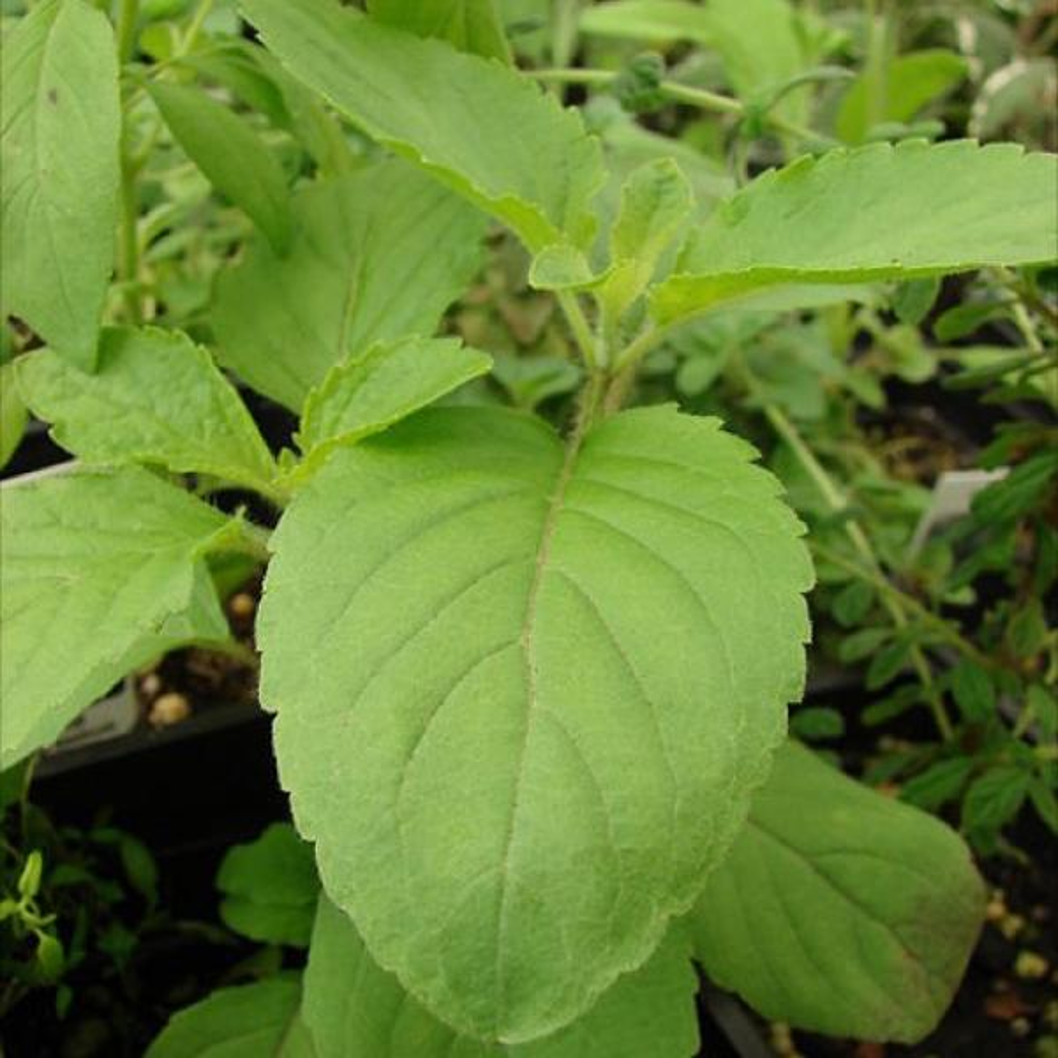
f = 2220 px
Input: Which is the far one, the plant stem located at [863, 551] or the shaded leaf located at [841, 908]?
Output: The plant stem.
Input: what depth is the plant tag located at [951, 501] at
Output: About 321 mm.
Input: The shaded leaf located at [841, 908] and the plant stem located at [863, 551]: distance?
Output: About 81 mm.
